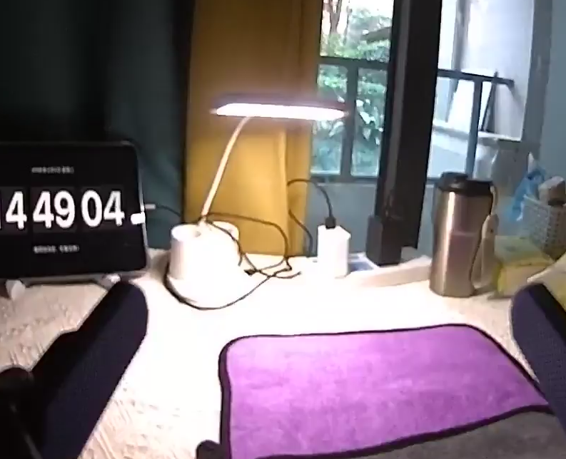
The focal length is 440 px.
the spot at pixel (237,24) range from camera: 0.51 m
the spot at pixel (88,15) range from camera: 0.49 m
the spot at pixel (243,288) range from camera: 0.57 m
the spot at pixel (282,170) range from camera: 0.58 m
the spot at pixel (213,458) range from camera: 0.29 m
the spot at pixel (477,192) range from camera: 0.52 m
